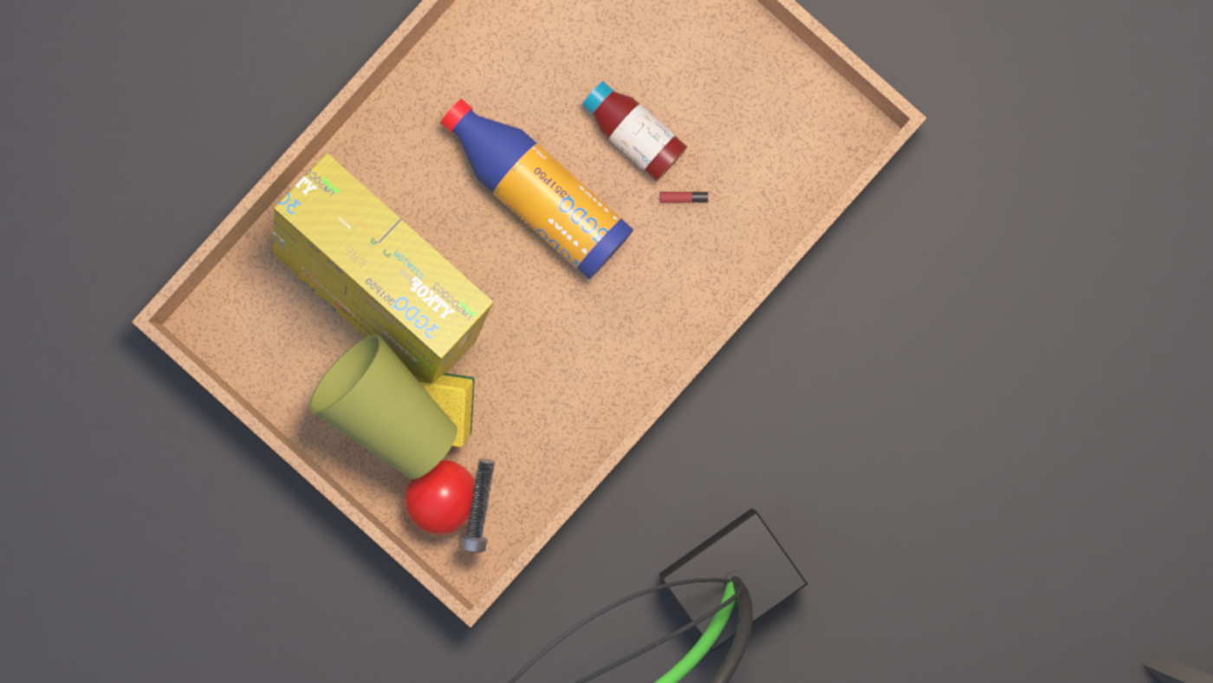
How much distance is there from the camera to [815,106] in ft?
7.557

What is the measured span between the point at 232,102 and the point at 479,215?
0.813ft

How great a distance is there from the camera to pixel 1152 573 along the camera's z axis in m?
2.290

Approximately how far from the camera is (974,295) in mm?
2300

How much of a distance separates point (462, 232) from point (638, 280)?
16.6cm

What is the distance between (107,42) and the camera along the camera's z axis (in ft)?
7.579

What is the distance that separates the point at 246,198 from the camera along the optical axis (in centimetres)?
222.9

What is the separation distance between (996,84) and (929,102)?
64 mm

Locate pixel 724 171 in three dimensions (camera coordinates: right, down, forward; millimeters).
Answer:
(107, -155, 2301)

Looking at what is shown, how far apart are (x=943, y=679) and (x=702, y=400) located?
0.333 meters

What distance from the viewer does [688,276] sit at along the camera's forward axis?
2298 millimetres

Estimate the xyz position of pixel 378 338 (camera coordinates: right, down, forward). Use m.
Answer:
(-0.197, -0.003, 2.183)

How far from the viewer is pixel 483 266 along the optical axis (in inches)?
90.49

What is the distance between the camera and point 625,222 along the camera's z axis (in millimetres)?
2300
